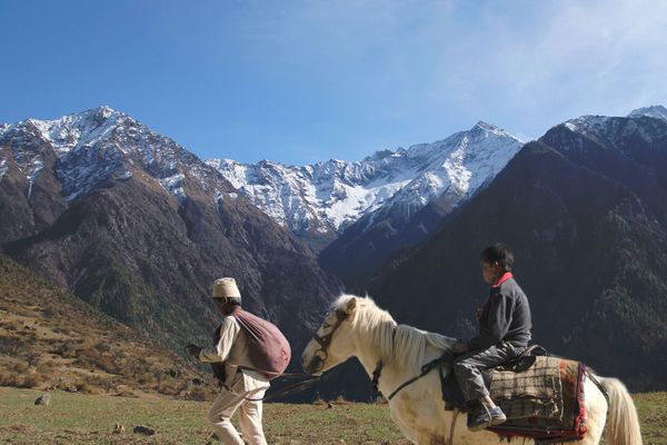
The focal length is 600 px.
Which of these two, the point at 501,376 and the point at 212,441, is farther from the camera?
the point at 212,441

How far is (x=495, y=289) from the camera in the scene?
722 centimetres

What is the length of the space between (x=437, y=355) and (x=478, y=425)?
1054mm

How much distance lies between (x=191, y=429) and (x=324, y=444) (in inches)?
208

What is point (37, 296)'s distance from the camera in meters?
78.8

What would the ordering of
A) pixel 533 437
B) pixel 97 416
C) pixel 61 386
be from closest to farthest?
1. pixel 533 437
2. pixel 97 416
3. pixel 61 386

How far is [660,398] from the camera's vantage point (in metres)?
23.6

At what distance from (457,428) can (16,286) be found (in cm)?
8447

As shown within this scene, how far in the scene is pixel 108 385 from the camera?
140 feet

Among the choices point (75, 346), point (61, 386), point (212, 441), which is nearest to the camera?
point (212, 441)

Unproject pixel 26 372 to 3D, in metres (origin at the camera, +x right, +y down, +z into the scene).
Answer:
(-20.51, 9.98, 39.94)

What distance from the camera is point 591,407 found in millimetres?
7176

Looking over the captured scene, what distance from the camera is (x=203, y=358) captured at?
767cm

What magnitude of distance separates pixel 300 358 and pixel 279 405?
899 inches

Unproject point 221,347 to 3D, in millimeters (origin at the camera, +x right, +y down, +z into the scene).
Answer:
(-1439, 1611, 7707)

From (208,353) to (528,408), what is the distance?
395 centimetres

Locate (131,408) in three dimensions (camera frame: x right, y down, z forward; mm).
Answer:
(-9346, 8625, 27719)

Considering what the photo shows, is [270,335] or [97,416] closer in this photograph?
[270,335]

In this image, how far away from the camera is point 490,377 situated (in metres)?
7.22

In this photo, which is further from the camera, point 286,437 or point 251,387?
point 286,437

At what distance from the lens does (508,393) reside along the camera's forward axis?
7168 millimetres

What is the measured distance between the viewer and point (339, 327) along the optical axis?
809cm

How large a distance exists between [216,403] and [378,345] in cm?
230
